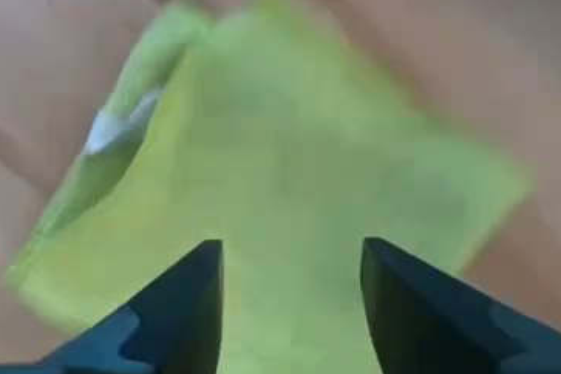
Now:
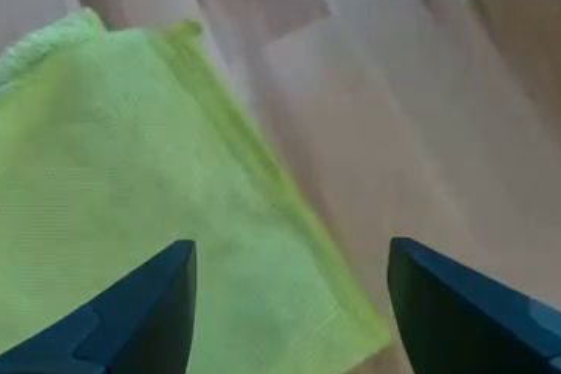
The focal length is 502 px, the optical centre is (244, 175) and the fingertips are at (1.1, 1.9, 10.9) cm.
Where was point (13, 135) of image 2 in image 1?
[171, 140]
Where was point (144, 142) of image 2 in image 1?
[292, 108]
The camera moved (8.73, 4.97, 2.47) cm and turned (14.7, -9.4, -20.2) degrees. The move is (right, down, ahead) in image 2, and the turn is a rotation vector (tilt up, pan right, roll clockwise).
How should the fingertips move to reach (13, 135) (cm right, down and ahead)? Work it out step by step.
In image 1: (171, 140)
Lens distortion: small
Corrected for the turn = (171, 140) rotated by (-14.7, 9.4, 20.2) degrees = (246, 258)
Parallax in x = 246 - 13 = 233 px
Pixels from centre = 246 - 244 = 2 px
Depth = (focal length · move right - pixels from centre · move ahead) / parallax = (502 · 8.73 - 2 · 2.47) / 233 = (4382.46 - 4.94) / 233 = 4377.52 / 233 = 18.8 cm
Right of the camera = (x - centre x) · depth / focal length = (13 - 244) · 18.8 / 502 = -8.7 cm
Down from the camera = (y - centre y) · depth / focal length = (135 - 175) · 18.8 / 502 = -1.5 cm
From the fingertips = (right, down, depth) - fingertips = (-8.7, -1.5, 18.8) - (1.1, 1.9, 10.9) = (-9.8, -3.4, 7.9) cm
Between the fingers? no
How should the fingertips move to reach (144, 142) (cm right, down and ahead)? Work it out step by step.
In image 1: (292, 108)
Lens distortion: small
Corrected for the turn = (292, 108) rotated by (-14.7, 9.4, 20.2) degrees = (374, 271)
Parallax in x = 374 - 144 = 230 px
Pixels from centre = 374 - 244 = 130 px
Depth = (focal length · move right - pixels from centre · move ahead) / parallax = (502 · 8.73 - 130 · 2.47) / 230 = (4382.46 - 321.1) / 230 = 4061.36 / 230 = 17.7 cm
Right of the camera = (x - centre x) · depth / focal length = (144 - 244) · 17.7 / 502 = -3.5 cm
Down from the camera = (y - centre y) · depth / focal length = (142 - 175) · 17.7 / 502 = -1.2 cm
From the fingertips = (right, down, depth) - fingertips = (-3.5, -1.2, 17.7) - (1.1, 1.9, 10.9) = (-4.6, -3.1, 6.8) cm
Between the fingers? no
